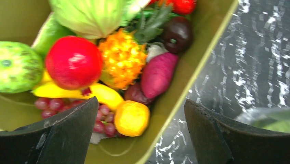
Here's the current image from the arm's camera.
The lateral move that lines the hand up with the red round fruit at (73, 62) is 7.9 centimeters to the left.
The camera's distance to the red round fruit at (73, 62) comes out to 17.2 centimeters.
